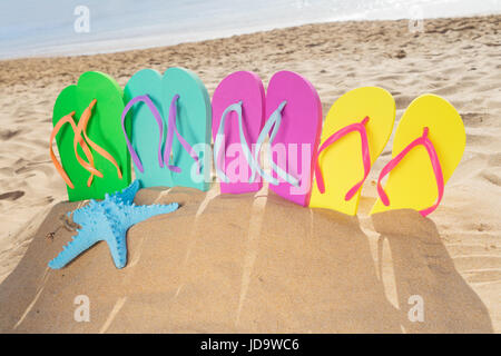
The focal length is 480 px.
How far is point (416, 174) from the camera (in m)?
0.75
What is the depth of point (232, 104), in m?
0.79
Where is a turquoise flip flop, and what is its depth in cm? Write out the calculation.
Location: (169, 128)
Edges: (158, 72), (178, 185)
Size in the image = √((178 - 158)² + (185 - 72)²) = 115 px
Real size ≈ 19.9 cm
Depth = focal length · real size / size in the image = 480 · 19.9 / 115 = 83.1 cm
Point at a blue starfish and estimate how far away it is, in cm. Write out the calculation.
Location: (108, 225)
Edges: (49, 263), (175, 203)
Size in the image = √((175 - 49)² + (263 - 203)²) = 140 px
Real size ≈ 21.9 cm
Depth = focal length · real size / size in the image = 480 · 21.9 / 140 = 75.1 cm
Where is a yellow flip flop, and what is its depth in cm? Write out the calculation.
Location: (351, 147)
Edges: (326, 208), (375, 87)
Size in the image = √((375 - 326)² + (208 - 87)²) = 131 px
Real size ≈ 20.4 cm
Depth = focal length · real size / size in the image = 480 · 20.4 / 131 = 74.7 cm
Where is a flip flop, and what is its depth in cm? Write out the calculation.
Location: (291, 135)
Edges: (291, 71), (291, 200)
Size in the image = 200 - 71 = 129 px
Real size ≈ 20.3 cm
Depth = focal length · real size / size in the image = 480 · 20.3 / 129 = 75.5 cm
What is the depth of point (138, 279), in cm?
69.6
